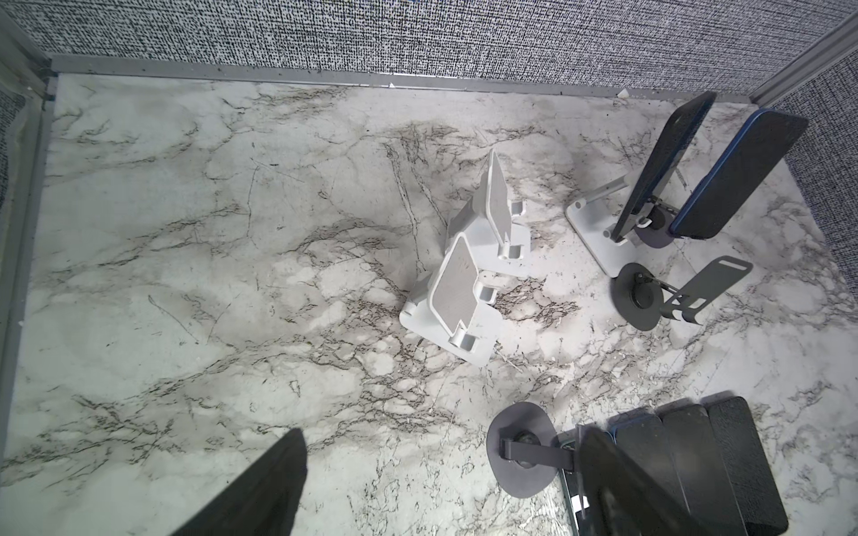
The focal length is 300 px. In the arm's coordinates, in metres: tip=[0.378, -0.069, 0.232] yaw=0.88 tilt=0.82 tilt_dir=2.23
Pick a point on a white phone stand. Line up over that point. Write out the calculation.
White phone stand: at (599, 232)
Where the gripper would land: (386, 403)
Error right in the picture: about 0.280 m
Error up in the picture: about 0.203 m
Picture right, in the arm's axes = (cos(yaw), sin(yaw)) = (cos(0.88), sin(0.88)) = (0.637, 0.771)
Picture up, in the arm's axes = (-sin(yaw), cos(yaw)) = (-0.771, 0.637)
Move = error right * picture right + error up * picture up = 0.280 * (0.637, 0.771) + 0.203 * (-0.771, 0.637) = (0.022, 0.345) m
New position = tip + move = (0.378, -0.069) + (0.022, 0.345) = (0.400, 0.276) m
Distance to move = sqrt(0.022^2 + 0.345^2) = 0.346 m
Lined up to begin with (within 0.02 m)? 0.346 >= 0.02, so no
